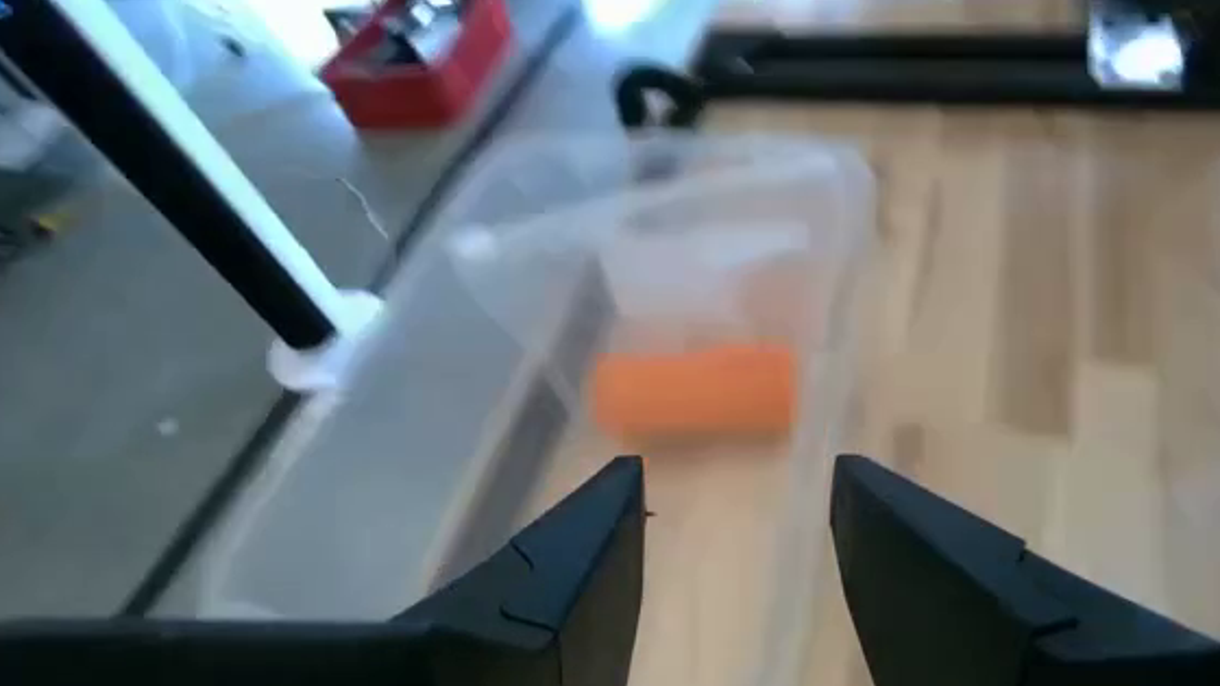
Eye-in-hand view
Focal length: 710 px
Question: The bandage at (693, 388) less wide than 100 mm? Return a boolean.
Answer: True

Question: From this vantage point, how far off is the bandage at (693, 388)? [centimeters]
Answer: About 38.6 cm

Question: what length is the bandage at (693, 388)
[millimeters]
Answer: About 113 mm

